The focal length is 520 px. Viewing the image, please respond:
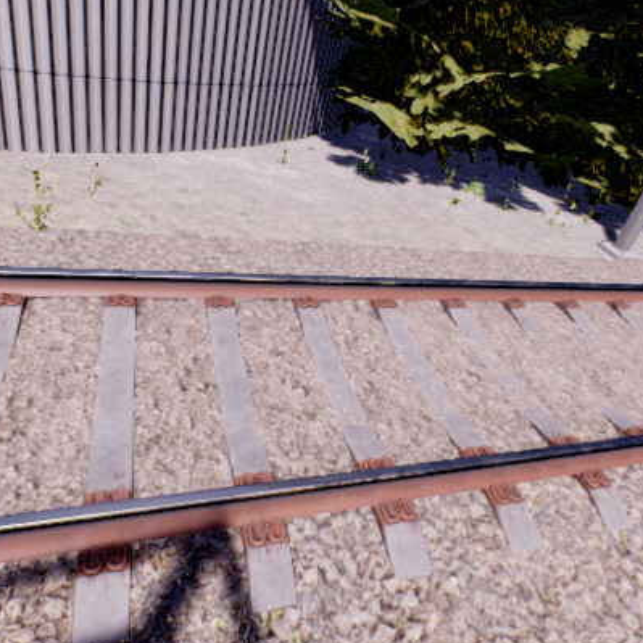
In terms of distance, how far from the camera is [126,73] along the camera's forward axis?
6479 millimetres

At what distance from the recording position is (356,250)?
6.05 meters

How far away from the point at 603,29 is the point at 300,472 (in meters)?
9.29

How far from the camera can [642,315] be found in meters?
6.00

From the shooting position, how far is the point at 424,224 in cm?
724

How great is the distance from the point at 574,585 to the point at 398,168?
740cm

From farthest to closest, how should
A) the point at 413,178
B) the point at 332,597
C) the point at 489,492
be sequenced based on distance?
the point at 413,178 > the point at 489,492 > the point at 332,597

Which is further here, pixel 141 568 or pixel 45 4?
pixel 45 4

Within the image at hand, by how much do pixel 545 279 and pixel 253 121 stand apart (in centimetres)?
508

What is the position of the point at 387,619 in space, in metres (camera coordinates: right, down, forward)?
(0.34, 1.51, 2.76)

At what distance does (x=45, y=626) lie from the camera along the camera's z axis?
2.43 meters

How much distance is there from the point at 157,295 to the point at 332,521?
231 centimetres

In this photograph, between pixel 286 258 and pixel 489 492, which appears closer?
pixel 489 492

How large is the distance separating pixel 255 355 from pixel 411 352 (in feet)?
4.49

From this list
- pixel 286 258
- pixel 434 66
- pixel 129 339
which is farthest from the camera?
pixel 434 66

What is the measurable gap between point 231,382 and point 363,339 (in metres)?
1.29

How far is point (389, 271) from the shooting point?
5.57 metres

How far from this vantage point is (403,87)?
8001mm

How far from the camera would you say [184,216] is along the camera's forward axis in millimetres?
5955

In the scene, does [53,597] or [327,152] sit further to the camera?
[327,152]

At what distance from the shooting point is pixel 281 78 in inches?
318

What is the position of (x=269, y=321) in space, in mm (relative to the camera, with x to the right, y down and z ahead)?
(-433, -20, 4452)

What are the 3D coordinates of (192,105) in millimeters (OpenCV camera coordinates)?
(-1842, -3125, 7250)
